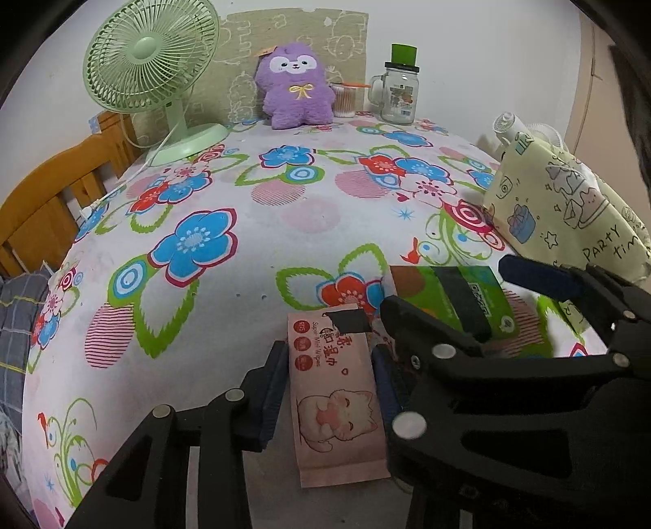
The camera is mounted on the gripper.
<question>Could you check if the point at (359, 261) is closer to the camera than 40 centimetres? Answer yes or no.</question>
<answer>yes</answer>
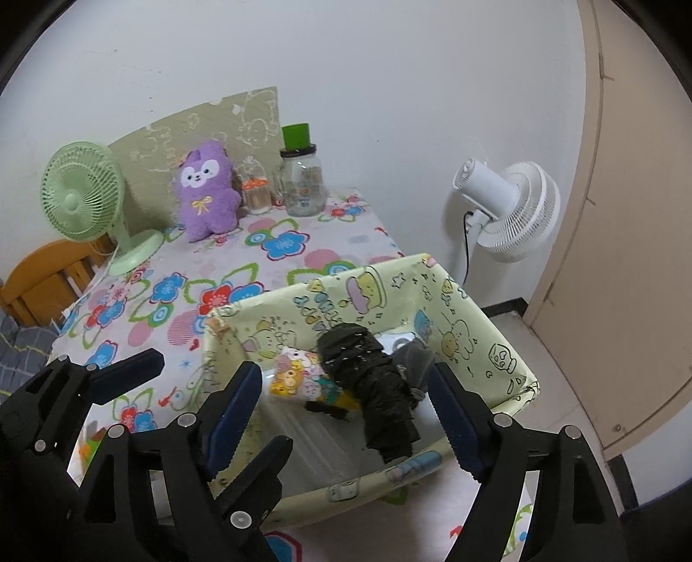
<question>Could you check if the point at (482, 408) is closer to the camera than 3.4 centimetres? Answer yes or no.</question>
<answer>no</answer>
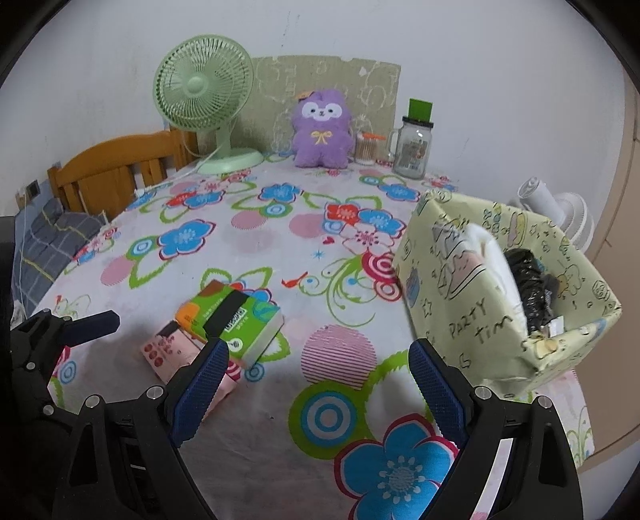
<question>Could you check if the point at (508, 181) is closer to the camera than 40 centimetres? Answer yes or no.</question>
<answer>no</answer>
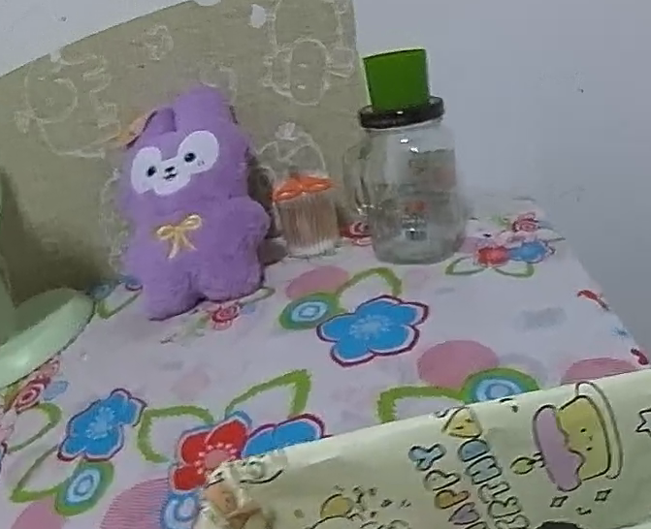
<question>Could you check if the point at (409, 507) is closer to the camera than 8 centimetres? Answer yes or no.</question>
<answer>no</answer>
